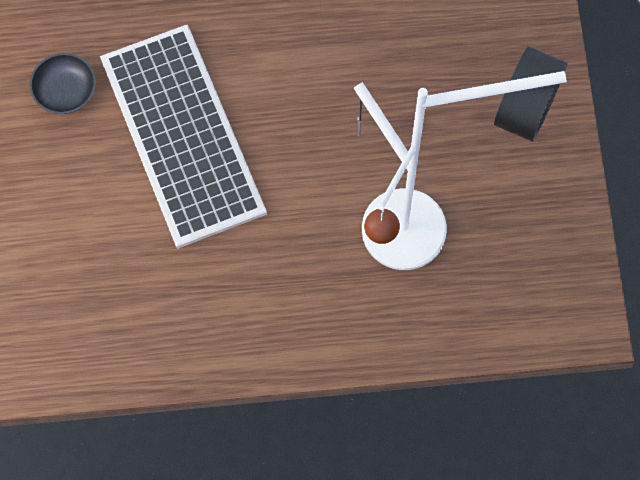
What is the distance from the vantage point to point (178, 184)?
242.0 cm

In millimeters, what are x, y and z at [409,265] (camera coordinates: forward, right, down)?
(2387, 119, 34)

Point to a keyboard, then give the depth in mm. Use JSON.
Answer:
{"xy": [183, 136], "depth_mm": 2446}

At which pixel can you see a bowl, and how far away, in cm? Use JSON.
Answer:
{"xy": [62, 83], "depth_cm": 248.2}

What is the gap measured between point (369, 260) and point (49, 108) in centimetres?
48.8

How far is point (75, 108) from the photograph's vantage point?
2460 mm

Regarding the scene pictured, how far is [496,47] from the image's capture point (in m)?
2.505

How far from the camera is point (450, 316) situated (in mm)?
2378

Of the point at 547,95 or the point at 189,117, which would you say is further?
the point at 189,117

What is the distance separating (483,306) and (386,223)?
12.88 inches

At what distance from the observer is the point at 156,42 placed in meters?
2.489

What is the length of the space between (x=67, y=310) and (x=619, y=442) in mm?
1238

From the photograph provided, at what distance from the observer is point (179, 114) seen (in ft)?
8.050

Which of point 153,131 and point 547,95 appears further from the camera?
point 153,131

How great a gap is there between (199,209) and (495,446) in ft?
3.344

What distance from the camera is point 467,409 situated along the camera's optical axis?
10.614 feet

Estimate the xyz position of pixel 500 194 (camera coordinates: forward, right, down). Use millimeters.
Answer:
(2434, 245, -62)

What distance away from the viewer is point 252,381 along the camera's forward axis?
234.9 centimetres

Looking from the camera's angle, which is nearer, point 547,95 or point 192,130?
point 547,95
